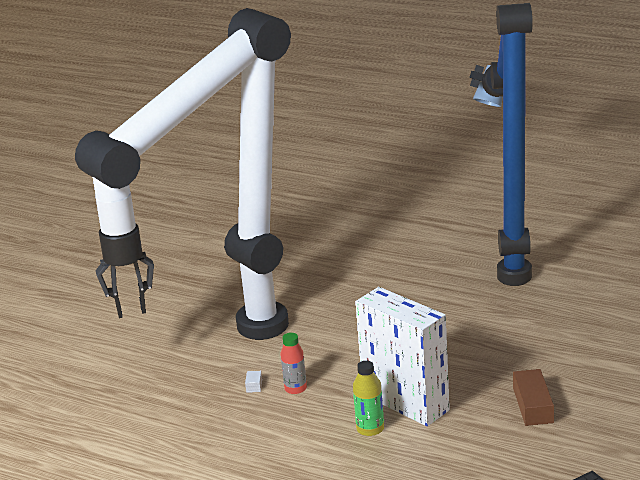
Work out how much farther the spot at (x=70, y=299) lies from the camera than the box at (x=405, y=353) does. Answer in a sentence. It's 1.8 feet deeper.
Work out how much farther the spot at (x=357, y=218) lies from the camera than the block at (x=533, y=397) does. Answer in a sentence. It's 2.5 feet deeper.
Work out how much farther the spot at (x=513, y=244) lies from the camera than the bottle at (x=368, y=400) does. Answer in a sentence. It's 1.4 feet deeper.
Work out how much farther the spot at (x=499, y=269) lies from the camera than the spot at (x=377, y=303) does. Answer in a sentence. It's 1.4 feet deeper.
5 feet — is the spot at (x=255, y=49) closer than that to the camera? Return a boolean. false
